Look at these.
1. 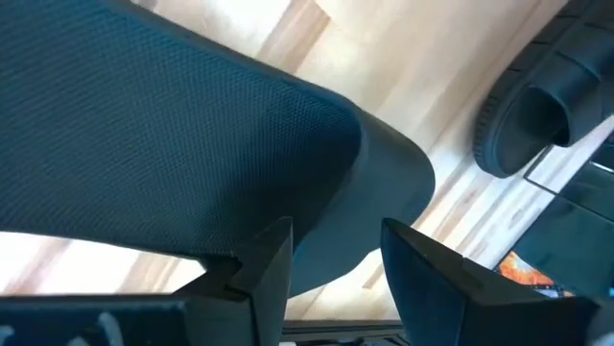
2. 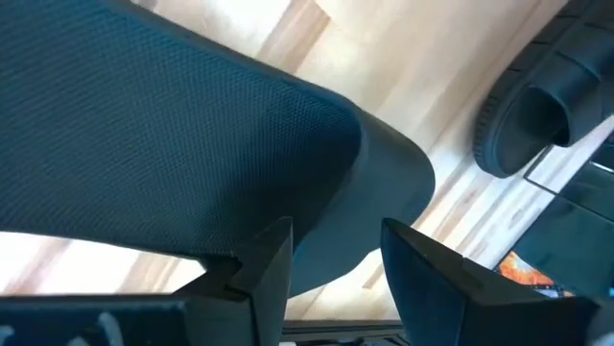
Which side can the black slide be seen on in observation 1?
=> right
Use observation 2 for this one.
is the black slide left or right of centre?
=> right
